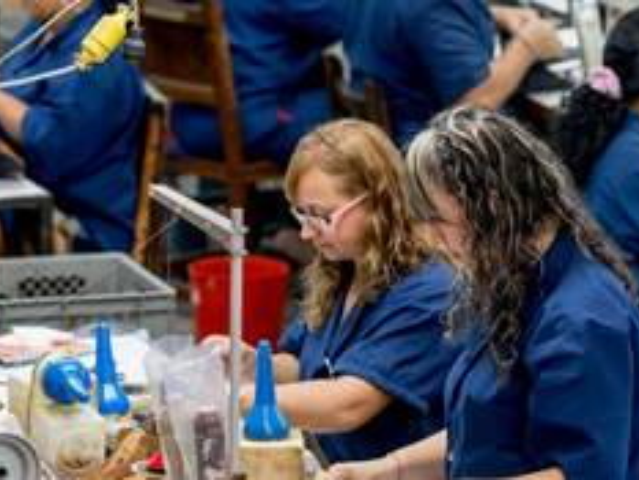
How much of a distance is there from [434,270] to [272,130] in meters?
2.74

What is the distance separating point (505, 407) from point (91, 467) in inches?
21.4

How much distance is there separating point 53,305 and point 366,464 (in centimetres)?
154

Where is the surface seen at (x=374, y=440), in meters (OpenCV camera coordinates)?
(0.08, 0.28, 4.50)

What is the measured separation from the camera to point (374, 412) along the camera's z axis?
174 inches

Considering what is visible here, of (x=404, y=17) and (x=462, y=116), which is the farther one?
(x=404, y=17)

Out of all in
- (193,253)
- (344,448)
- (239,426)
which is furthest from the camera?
(193,253)

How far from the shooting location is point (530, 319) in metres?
3.93

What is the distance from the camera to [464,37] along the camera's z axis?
6674 millimetres

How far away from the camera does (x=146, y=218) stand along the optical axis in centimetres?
629

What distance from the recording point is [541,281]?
3932mm

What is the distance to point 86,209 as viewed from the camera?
21.2 feet

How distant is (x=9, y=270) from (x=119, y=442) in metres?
1.71

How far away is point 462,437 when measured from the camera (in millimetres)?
4042

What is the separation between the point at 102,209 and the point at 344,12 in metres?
0.97

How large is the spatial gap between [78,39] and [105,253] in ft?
1.37

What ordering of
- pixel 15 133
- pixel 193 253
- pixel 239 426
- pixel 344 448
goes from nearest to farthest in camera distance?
pixel 239 426 → pixel 344 448 → pixel 15 133 → pixel 193 253

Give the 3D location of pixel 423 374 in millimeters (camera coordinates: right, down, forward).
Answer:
(144, 186, 4416)

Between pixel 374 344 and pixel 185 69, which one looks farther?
pixel 185 69

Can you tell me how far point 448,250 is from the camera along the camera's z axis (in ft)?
13.0

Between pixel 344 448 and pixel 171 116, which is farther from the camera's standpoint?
pixel 171 116

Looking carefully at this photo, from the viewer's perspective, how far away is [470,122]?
153 inches

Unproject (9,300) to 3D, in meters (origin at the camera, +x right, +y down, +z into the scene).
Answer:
(-0.55, 0.11, 5.63)
